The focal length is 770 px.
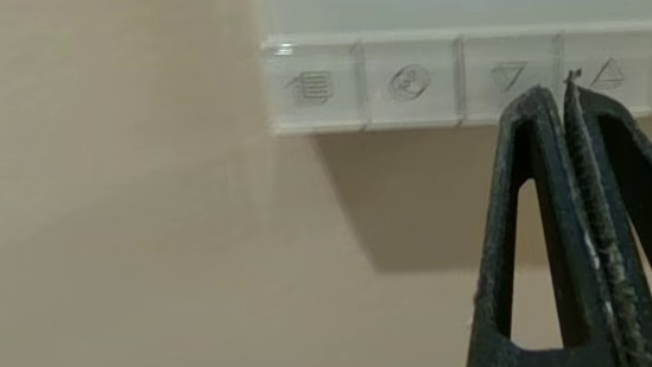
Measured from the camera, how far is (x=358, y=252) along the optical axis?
161mm

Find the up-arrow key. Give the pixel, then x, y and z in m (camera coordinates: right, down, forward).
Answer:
(607,74), at (0.044, -0.017, 0.114)

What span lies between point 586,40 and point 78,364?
13.8 cm

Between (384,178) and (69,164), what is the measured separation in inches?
2.43

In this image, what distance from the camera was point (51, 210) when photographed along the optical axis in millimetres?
166

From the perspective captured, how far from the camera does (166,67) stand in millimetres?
145

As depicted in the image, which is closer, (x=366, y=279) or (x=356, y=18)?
(x=356, y=18)

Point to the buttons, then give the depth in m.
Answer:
(407,83), 0.120 m

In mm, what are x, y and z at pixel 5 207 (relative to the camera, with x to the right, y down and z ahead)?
(-64, 5, 168)

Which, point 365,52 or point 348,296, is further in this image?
point 348,296

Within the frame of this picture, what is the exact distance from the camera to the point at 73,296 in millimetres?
178

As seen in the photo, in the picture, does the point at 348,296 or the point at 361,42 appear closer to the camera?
the point at 361,42

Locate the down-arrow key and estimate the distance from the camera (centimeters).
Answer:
(507, 77), 11.7 centimeters

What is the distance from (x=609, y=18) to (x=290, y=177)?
70 mm

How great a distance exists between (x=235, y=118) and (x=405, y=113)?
0.039 meters

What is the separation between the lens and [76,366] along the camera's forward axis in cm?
18.9

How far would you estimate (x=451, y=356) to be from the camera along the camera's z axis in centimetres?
17.3

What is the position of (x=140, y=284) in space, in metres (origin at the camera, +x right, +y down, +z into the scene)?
(-0.039, 0.022, 0.174)

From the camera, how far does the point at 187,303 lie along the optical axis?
0.573 feet

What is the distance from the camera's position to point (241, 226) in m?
0.161
